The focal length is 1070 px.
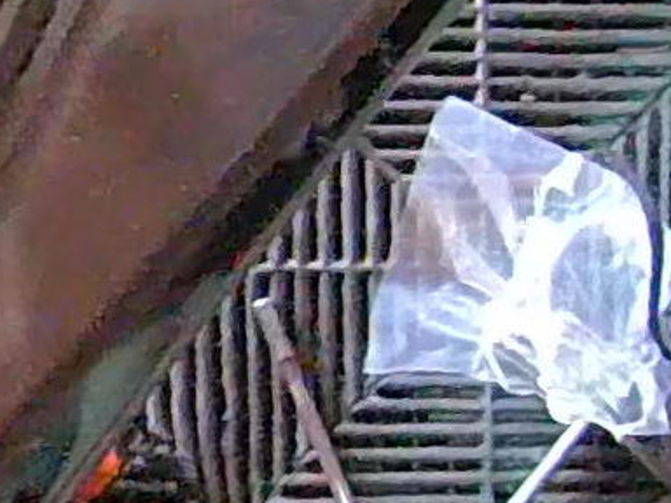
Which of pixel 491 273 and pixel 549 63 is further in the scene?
pixel 549 63

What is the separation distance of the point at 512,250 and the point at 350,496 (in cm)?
16.3

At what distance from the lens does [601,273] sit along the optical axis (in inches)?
23.16

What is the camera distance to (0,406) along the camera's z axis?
0.463 feet

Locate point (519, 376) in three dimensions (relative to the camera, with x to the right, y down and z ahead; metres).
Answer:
(0.096, 0.065, 0.548)

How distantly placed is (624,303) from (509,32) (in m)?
0.164

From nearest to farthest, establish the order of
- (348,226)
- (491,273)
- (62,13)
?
1. (62,13)
2. (491,273)
3. (348,226)

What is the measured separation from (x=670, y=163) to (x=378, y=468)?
239 millimetres

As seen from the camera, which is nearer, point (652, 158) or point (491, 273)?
point (491, 273)

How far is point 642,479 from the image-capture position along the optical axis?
0.577 m

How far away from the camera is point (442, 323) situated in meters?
0.543

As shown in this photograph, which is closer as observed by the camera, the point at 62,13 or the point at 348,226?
the point at 62,13

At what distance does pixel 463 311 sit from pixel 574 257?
10.3cm

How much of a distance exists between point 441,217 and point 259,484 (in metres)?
0.184

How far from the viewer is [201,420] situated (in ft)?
1.929

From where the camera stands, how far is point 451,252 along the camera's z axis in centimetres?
52.8

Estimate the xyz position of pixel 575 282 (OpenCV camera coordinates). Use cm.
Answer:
(13.6, 1.7, 60.1)

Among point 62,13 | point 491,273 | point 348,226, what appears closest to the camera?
point 62,13

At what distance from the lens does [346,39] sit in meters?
0.171

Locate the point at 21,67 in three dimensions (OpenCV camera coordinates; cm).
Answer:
(-4.2, -2.5, 15.1)

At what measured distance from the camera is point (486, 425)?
1.954ft

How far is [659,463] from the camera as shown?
550 mm

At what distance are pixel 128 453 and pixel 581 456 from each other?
9.89 inches
